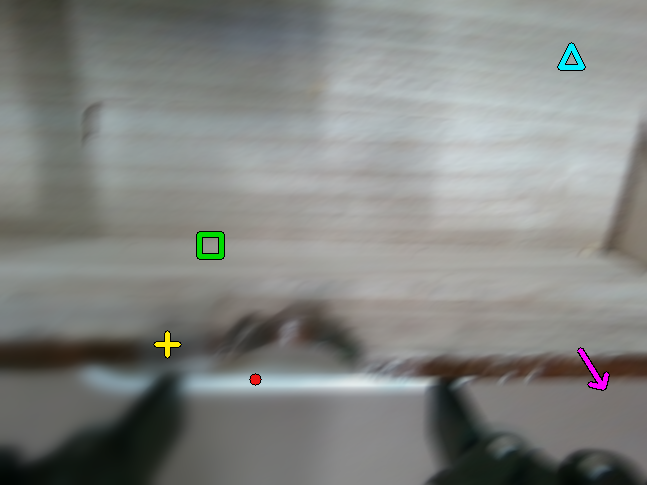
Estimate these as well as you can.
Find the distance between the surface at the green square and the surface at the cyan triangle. 17.0 cm
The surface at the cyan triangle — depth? 17.0 cm
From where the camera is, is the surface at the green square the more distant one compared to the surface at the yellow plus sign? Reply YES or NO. YES
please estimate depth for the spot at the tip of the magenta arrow 36.1 cm
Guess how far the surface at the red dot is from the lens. 16.0 cm
